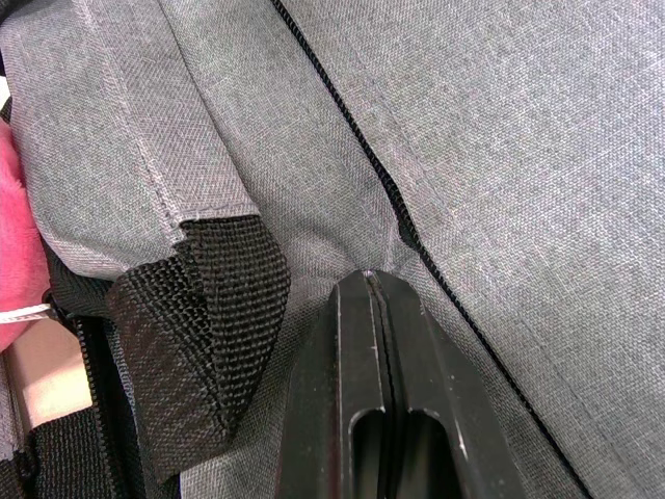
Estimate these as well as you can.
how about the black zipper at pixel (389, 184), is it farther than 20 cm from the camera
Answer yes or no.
no
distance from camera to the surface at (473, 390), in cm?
6.4 cm
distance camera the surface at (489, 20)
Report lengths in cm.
9.1 cm
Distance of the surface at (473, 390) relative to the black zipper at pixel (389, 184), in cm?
5.2 cm
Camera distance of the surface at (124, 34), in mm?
105 mm
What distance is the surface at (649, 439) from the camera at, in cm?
7.5 cm
